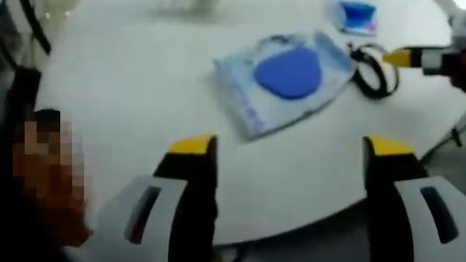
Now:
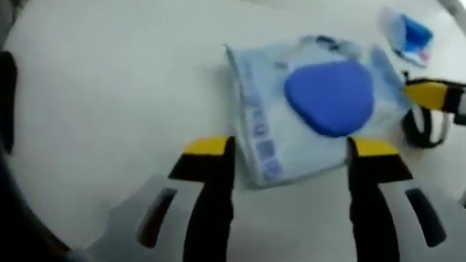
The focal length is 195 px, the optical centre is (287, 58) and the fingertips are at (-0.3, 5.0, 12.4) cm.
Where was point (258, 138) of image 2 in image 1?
[245, 106]
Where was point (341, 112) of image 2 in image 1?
[297, 83]
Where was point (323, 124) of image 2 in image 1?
[286, 93]
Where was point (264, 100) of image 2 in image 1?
[243, 85]
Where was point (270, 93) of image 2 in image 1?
[245, 80]
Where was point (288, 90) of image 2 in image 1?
[257, 76]
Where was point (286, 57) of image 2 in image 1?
[251, 56]
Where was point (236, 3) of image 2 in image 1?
[208, 29]
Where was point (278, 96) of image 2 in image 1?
[251, 81]
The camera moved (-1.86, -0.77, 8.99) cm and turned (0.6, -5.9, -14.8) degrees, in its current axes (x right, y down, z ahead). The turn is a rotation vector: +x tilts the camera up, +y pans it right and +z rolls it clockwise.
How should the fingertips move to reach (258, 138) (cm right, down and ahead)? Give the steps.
Same point in image 1: (245, 106)
Lens distortion: too large to triangulate
Estimated depth ≈ 11.8 cm
Right of the camera ≈ -1.8 cm
Down from the camera ≈ 5.2 cm
Offset = (right, down, depth) - fingertips = (-1.8, 5.2, 11.8) - (-0.3, 5.0, 12.4) = (-1.5, 0.2, -0.6) cm
Between the fingers? yes
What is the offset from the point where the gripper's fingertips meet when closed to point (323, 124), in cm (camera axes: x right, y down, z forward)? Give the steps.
Same point in image 1: (286, 93)
Lens distortion: too large to triangulate
Estimated depth ≈ 15.0 cm
Right of the camera ≈ 3.0 cm
Down from the camera ≈ 5.4 cm
Offset = (right, down, depth) - fingertips = (3.0, 5.4, 15.0) - (-0.3, 5.0, 12.4) = (3.3, 0.4, 2.6) cm
Between the fingers? no
